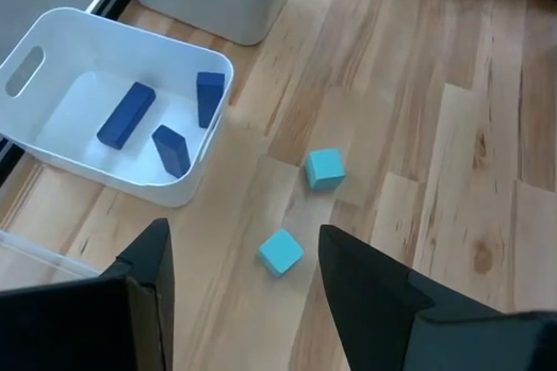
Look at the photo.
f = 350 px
Would the centre of the photo get closer to the blue bar block seen at (119, 126) if the blue bar block seen at (119, 126) were nudged slightly leftward?
Answer:
no
To drag a selection box from the center of the blue bar block seen at (119, 126) to the center of the teal cube seen at (280, 252) in top-origin pixel coordinates, would the y displacement be positive or negative?
Answer:
positive
Someone meant to say 'the left one' of the blue bar block seen at (119, 126) and the teal cube seen at (280, 252), as the camera sees them, but said 'the right one' by mistake. Which did they intend, the blue bar block seen at (119, 126) or the teal cube seen at (280, 252)?
Answer:
the blue bar block
